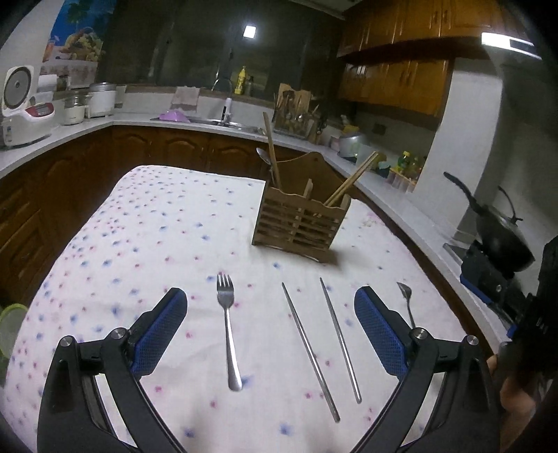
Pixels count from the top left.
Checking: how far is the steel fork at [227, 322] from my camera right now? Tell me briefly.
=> 24.3 cm from the camera.
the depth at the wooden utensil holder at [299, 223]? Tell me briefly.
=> 36.7 cm from the camera.
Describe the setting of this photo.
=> It is a kitchen with wooden cabinets and a table covered in a white patterned cloth.
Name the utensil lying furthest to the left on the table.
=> It is a metal fork.
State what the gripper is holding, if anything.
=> Nothing; the gripper is empty.
